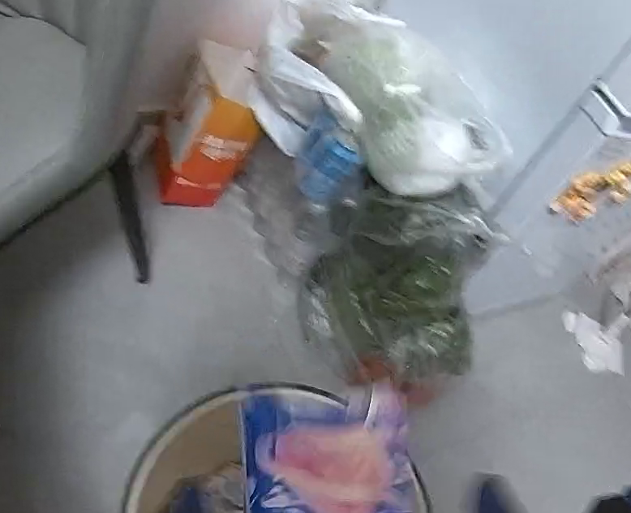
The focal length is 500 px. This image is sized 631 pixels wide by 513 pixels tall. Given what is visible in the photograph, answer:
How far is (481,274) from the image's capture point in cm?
80.2

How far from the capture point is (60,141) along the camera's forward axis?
1.465 ft

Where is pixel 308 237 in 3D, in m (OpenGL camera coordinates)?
(-0.012, 0.032, -0.838)

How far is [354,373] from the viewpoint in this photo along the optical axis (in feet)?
2.664

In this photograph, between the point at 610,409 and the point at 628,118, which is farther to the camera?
the point at 610,409

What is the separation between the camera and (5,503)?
1.929 feet

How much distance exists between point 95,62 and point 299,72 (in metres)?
0.332

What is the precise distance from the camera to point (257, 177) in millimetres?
943

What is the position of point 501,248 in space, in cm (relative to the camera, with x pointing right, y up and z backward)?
(28.2, 1.9, -72.8)

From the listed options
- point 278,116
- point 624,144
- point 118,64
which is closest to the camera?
point 118,64

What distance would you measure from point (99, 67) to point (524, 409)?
0.962 metres

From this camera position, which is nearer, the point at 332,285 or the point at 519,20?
the point at 519,20

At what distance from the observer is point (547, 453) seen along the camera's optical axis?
2.953 feet

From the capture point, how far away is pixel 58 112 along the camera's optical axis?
1.536 ft

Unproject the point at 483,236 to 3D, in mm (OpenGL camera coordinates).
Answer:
(235, 34, -676)

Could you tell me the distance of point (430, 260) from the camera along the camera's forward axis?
2.255 ft

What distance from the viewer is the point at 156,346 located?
80.9cm

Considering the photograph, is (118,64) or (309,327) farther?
(309,327)

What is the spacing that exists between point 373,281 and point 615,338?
802 mm

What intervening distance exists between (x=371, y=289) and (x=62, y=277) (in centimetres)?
54.6

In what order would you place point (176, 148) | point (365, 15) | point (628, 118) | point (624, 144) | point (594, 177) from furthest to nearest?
point (176, 148) → point (365, 15) → point (594, 177) → point (624, 144) → point (628, 118)

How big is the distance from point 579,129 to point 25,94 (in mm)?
664

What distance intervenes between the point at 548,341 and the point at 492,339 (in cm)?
16.8
